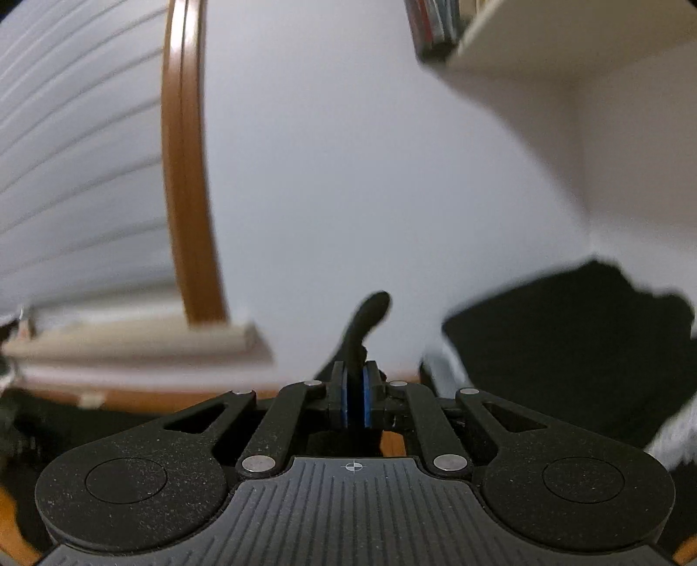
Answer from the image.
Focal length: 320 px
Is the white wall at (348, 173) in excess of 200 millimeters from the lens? yes
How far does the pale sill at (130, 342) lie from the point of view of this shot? around 437 millimeters
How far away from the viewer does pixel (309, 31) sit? around 377 millimeters
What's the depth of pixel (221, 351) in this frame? around 481 millimeters
